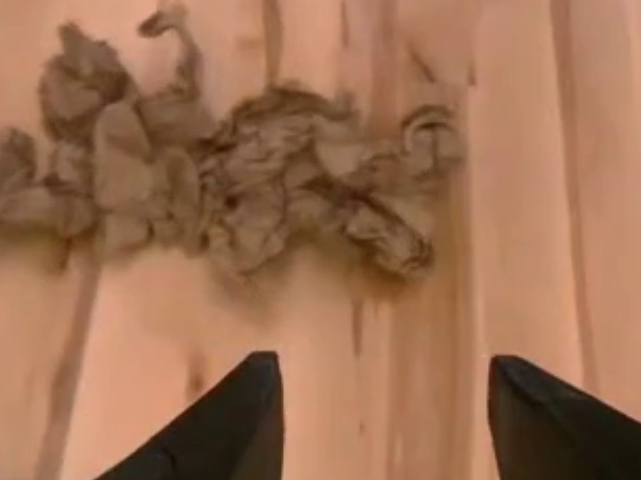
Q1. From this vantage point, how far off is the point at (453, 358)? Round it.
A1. 30 cm

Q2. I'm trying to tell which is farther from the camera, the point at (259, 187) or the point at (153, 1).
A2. the point at (153, 1)

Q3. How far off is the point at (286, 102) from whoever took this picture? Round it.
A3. 33 cm

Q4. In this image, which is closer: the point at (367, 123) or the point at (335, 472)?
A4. the point at (335, 472)

